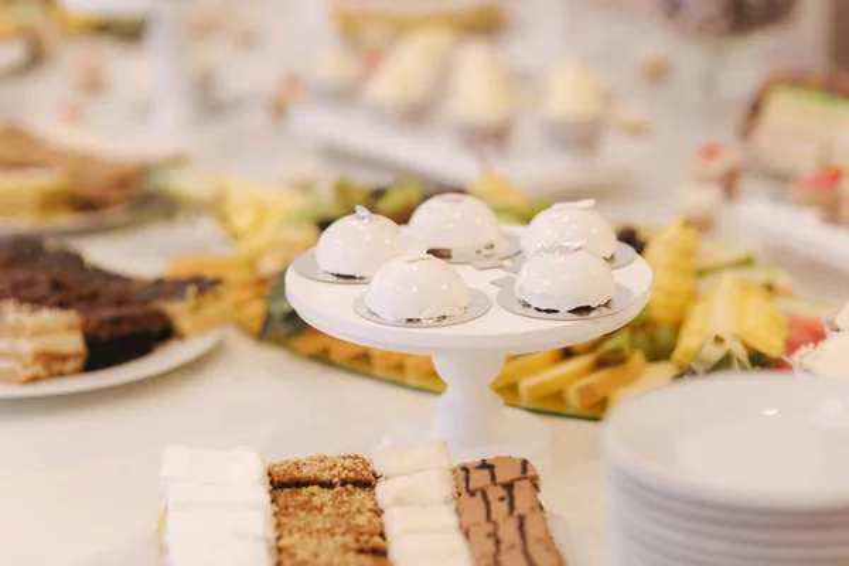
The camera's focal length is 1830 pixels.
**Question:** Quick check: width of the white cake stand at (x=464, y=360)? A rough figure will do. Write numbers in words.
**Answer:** Twenty-one centimetres.

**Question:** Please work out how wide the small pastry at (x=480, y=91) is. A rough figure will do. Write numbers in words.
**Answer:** Seven centimetres.

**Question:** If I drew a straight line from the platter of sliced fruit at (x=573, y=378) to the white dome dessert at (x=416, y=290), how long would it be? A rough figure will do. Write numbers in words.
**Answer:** Twenty centimetres.

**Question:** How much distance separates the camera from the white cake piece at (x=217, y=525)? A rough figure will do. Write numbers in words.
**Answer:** One hundred four centimetres.

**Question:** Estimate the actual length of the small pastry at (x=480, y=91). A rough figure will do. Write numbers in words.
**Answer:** Ten centimetres.

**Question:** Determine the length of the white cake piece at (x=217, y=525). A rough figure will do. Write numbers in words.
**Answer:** Six centimetres.

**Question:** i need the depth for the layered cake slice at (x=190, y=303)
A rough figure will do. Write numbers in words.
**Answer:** One hundred thirty-nine centimetres.

